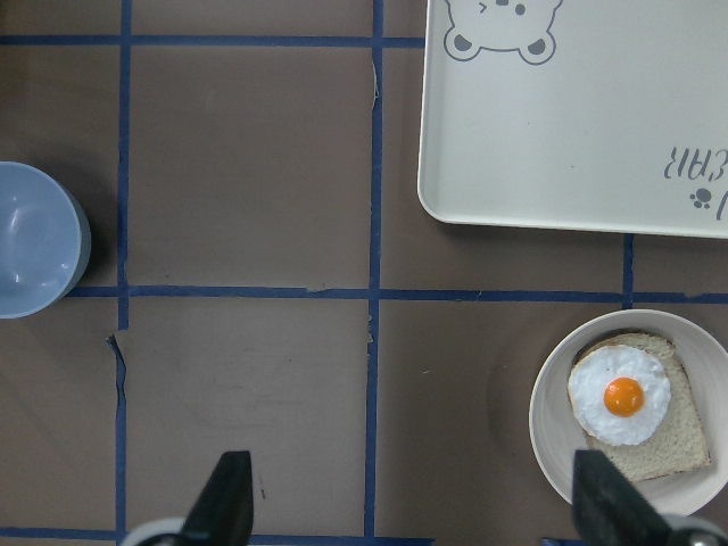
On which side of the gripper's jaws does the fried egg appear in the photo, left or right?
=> right
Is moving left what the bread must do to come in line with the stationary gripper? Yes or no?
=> yes
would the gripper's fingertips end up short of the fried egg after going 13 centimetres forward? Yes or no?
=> yes
